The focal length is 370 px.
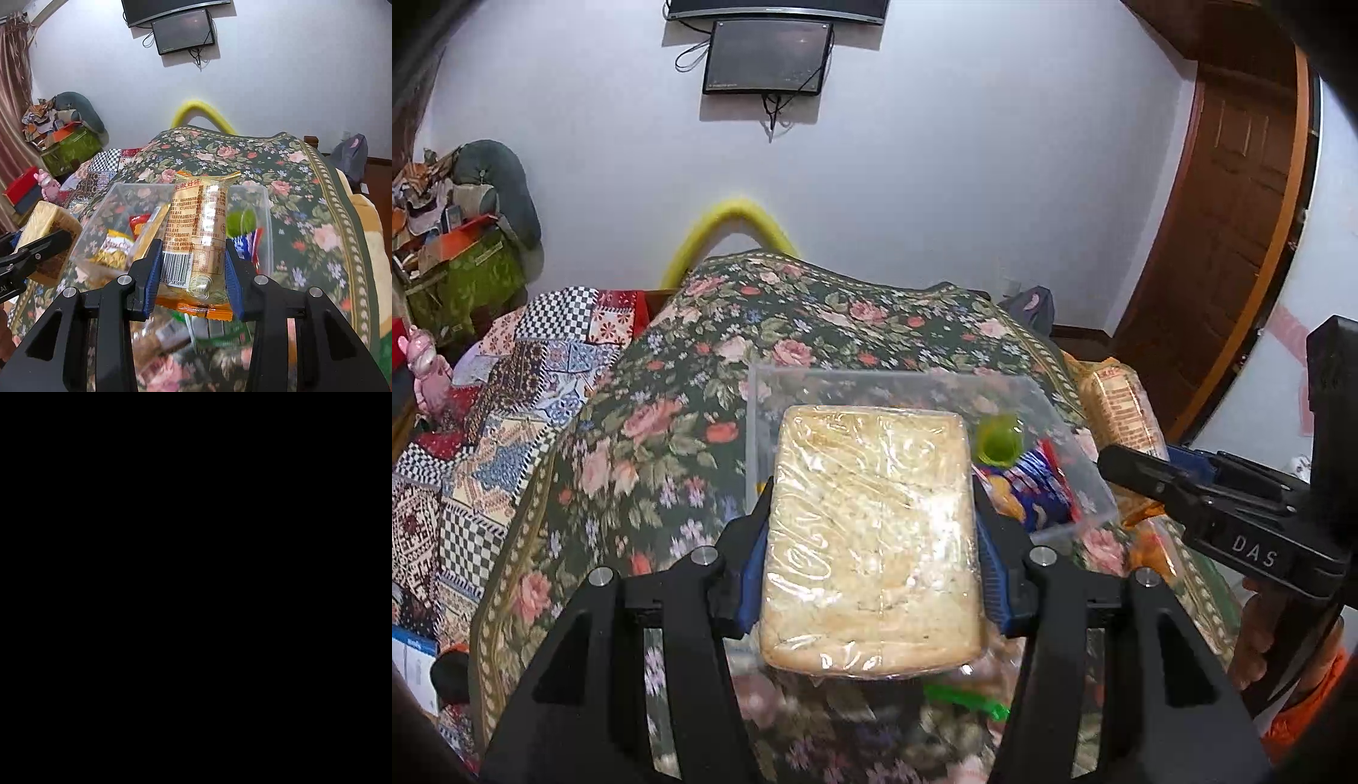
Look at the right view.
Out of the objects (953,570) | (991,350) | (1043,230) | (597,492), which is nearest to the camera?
(953,570)

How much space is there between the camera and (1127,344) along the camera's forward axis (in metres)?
1.83

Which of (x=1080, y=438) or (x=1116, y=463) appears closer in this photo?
(x=1116, y=463)

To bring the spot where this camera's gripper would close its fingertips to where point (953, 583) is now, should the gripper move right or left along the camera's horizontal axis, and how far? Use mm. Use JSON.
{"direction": "right", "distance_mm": 19}

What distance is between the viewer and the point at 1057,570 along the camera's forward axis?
68mm

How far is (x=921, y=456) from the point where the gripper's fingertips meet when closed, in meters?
0.04

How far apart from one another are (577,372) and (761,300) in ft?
1.65

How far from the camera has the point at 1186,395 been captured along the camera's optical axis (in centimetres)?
140.5

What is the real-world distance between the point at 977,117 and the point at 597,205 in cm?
147.1

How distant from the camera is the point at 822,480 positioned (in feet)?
0.31

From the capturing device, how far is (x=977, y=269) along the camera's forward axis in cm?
158.1

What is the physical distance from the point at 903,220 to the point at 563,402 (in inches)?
50.90

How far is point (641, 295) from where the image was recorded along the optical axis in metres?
0.69

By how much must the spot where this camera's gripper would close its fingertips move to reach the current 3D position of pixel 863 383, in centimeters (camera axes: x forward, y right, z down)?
(15.3, -0.9, -4.0)

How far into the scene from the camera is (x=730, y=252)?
4.112 ft

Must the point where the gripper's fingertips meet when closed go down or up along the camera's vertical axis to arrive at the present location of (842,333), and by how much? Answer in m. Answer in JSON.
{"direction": "up", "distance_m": 0.104}

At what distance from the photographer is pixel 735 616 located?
2.41 inches

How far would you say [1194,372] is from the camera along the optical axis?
1.38 metres

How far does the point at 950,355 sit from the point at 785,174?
1026 mm

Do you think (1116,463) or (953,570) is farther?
(1116,463)

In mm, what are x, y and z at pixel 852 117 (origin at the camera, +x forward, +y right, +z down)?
(1039, -82, -947)

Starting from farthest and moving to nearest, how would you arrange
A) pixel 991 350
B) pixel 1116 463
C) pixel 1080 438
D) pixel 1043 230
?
pixel 1043 230, pixel 991 350, pixel 1080 438, pixel 1116 463

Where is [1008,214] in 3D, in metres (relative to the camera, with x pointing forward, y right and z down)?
(1.419, 0.579, -0.761)

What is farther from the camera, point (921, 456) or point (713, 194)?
point (713, 194)

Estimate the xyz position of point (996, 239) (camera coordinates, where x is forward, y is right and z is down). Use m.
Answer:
(1.496, 0.536, -0.666)

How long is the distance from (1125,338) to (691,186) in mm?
2323

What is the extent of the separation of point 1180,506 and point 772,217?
140.0 cm
